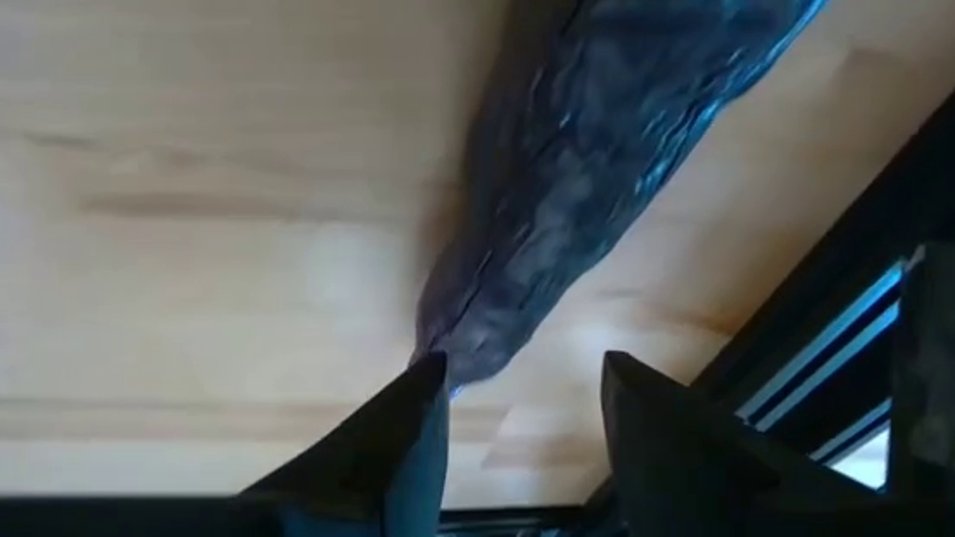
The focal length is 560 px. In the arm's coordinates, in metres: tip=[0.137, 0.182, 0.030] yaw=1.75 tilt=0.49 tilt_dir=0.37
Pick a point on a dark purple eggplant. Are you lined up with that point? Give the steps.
Dark purple eggplant: pixel (615, 161)
Going straight down, the gripper lands at: (514, 301)
Error right in the picture ≈ 0.017 m
Error up in the picture ≈ 0.032 m
Picture right, in the arm's axes = (cos(yaw), sin(yaw)) = (cos(1.75), sin(1.75)) = (-0.178, 0.984)
Picture up, in the arm's axes = (-sin(yaw), cos(yaw)) = (-0.984, -0.178)
Move = error right · picture right + error up · picture up = 0.017 · (-0.178, 0.984) + 0.032 · (-0.984, -0.178) = (-0.035, 0.011) m
New position = tip + move = (0.137, 0.182) + (-0.035, 0.011) = (0.102, 0.193) m
Length of the move = √((-0.035)² + 0.011²) = 0.037 m
Lined up (within 0.02 m)? 0.037 ≥ 0.02, so no
